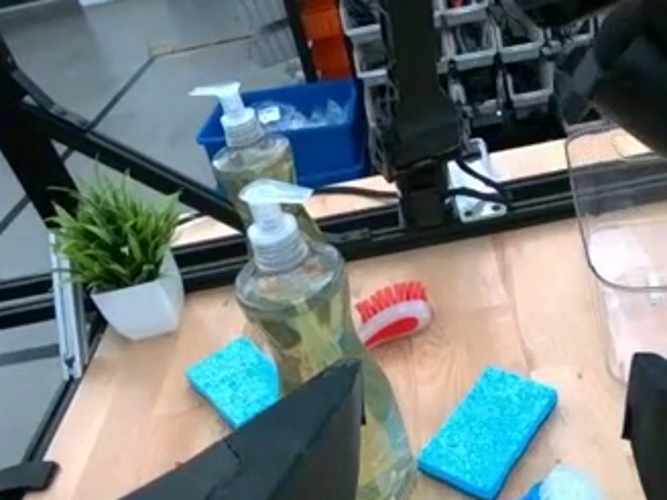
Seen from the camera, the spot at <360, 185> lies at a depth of 0.848 meters.
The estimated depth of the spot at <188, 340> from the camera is 0.680 meters.
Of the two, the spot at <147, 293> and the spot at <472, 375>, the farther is the spot at <147, 293>.
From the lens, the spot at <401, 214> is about 0.713 meters away.
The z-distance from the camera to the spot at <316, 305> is 0.362 meters.
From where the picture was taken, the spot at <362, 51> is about 2.441 meters away.
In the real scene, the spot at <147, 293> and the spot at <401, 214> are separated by 0.270 meters, point to point.
